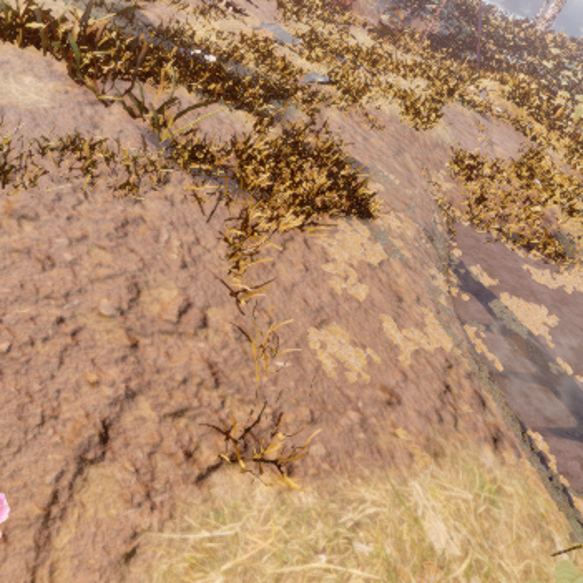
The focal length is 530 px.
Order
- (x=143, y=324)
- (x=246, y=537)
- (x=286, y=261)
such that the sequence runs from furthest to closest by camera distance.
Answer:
1. (x=286, y=261)
2. (x=143, y=324)
3. (x=246, y=537)

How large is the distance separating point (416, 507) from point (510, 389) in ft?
12.0

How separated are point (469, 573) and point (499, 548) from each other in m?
0.63

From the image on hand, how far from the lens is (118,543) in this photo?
12.5 ft

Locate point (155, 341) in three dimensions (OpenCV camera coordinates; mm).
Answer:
(-1316, 447, 5134)

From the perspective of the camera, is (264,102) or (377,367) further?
(264,102)

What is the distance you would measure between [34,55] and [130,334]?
5.71 meters

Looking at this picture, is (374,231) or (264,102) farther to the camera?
(264,102)

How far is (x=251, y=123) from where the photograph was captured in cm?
973

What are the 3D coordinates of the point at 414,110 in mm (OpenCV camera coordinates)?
(3304, -4947, 14033)

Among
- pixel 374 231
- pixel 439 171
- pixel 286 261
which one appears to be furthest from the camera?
pixel 439 171

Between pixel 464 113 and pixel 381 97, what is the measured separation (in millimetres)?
4978

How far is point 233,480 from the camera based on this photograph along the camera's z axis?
4.55 metres

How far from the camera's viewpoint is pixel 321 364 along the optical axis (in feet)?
19.7

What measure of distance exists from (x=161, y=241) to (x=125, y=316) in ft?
4.30

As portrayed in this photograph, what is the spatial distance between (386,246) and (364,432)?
3768mm

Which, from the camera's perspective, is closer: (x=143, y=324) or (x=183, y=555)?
(x=183, y=555)

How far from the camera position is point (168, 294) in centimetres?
564

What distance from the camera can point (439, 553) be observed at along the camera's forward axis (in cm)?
508

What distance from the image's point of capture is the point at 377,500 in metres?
5.11

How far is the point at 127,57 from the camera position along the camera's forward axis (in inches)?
343

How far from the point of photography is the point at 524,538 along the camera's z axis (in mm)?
5890

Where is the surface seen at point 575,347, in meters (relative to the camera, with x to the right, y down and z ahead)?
(5.10, 0.93, 10.15)
